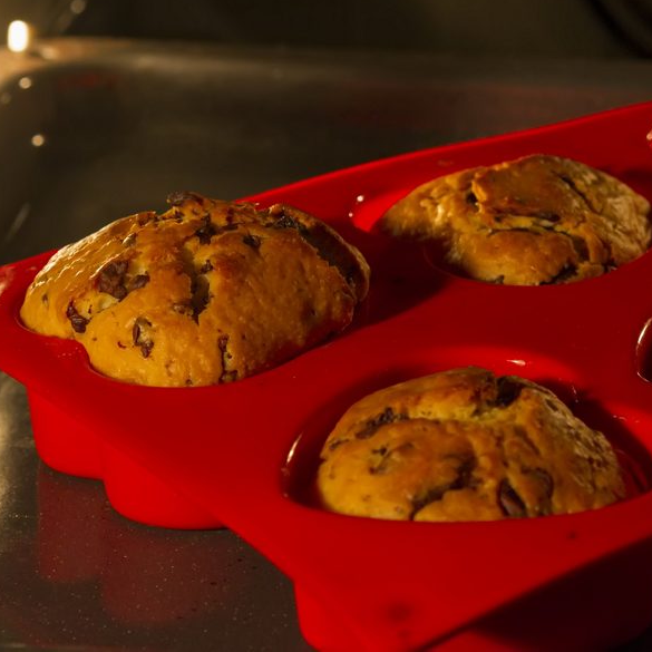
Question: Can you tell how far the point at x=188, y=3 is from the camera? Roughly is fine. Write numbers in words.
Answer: Seven hundred seventy-four millimetres

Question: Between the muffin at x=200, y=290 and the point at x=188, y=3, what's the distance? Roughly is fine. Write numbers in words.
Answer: Two hundred fifty-two millimetres

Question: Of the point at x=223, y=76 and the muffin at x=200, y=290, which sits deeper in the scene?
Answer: The point at x=223, y=76

